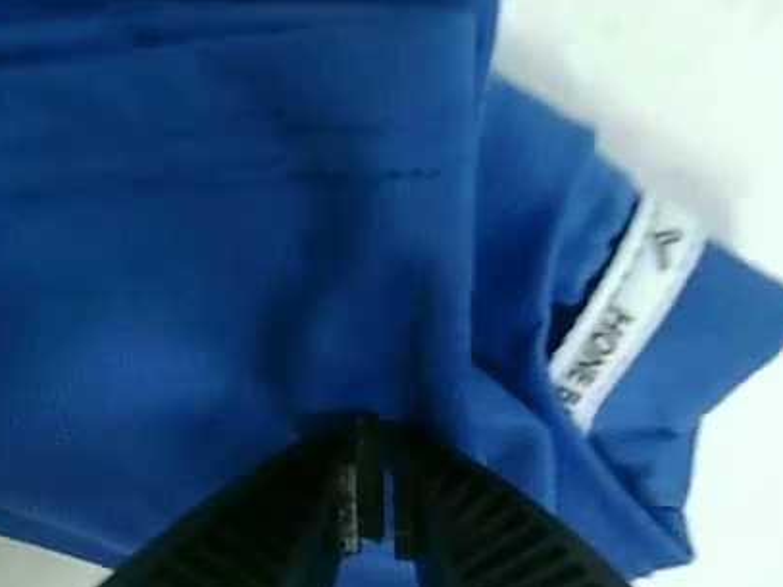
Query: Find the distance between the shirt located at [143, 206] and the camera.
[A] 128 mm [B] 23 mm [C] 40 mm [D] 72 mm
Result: A
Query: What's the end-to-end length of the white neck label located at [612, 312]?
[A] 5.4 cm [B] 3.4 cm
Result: B
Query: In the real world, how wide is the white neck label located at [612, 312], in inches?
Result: 0.4 in
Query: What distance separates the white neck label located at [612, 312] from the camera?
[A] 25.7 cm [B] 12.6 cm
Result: B
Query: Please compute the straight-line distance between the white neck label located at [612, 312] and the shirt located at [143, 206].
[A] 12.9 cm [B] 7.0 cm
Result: B
